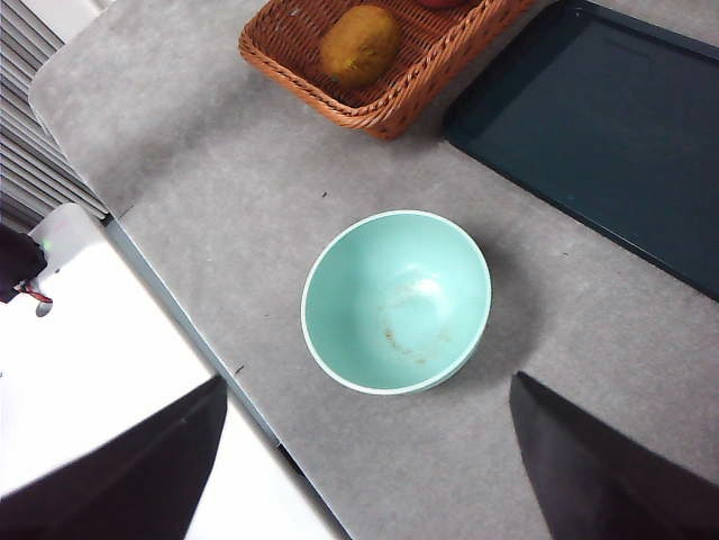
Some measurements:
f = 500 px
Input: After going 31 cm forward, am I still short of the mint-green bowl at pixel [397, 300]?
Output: nope
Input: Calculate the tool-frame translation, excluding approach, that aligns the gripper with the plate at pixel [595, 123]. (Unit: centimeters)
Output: 16.5 cm right; 3.7 cm up
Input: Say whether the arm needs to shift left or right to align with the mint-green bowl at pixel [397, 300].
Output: right
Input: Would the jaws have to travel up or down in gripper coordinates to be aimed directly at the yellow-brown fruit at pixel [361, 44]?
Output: up
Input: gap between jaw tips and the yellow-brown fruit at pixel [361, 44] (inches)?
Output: 14.3 in
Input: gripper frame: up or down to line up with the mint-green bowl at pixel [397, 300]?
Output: down
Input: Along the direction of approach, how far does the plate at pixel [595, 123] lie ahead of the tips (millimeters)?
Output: 278 mm
